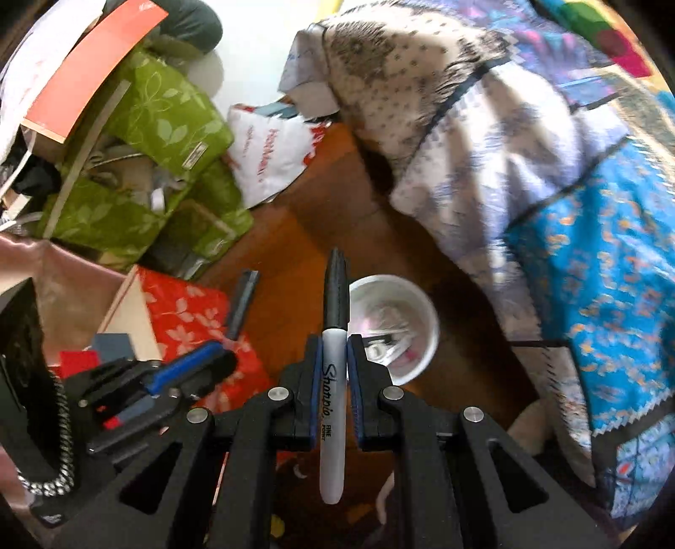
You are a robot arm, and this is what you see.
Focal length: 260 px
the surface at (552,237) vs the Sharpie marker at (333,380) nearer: the Sharpie marker at (333,380)
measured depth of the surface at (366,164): 53.2 cm
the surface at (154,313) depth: 43.3 cm
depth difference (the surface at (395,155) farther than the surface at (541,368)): 7.0 cm
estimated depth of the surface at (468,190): 18.7 cm
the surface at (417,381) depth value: 52.3 cm
